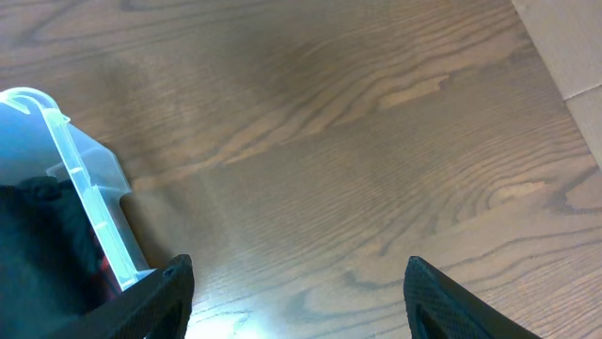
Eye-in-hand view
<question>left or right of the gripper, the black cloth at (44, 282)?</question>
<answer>left</answer>
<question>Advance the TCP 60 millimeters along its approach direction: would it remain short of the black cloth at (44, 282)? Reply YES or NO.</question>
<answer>YES</answer>
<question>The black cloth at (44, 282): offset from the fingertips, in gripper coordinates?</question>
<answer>left 218 millimeters; down 126 millimeters; forward 122 millimeters</answer>
